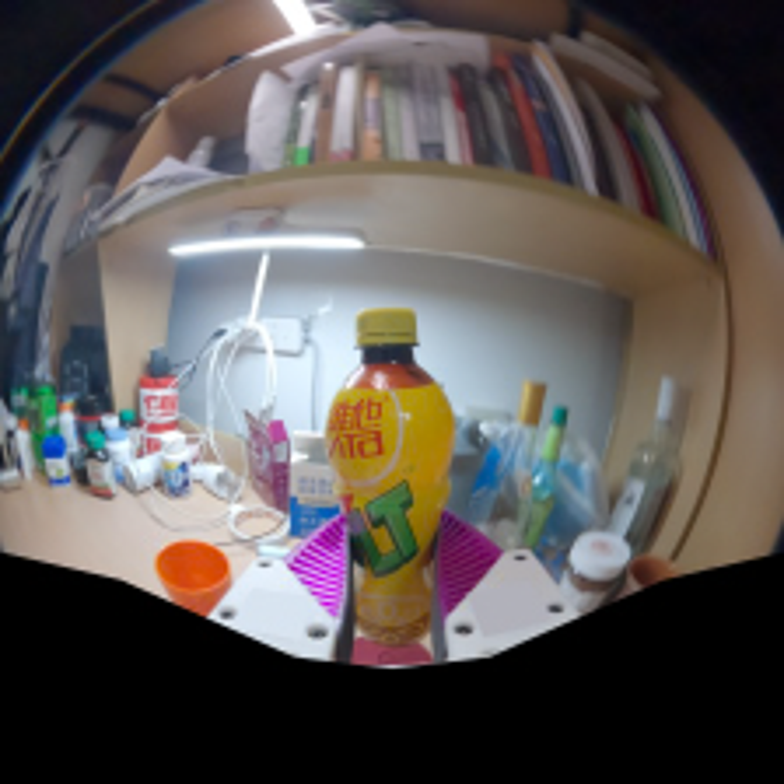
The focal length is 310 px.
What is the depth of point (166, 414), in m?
0.505
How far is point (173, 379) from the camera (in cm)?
52.0
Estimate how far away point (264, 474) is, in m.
0.465
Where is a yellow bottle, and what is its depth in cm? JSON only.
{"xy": [390, 428], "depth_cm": 9.6}
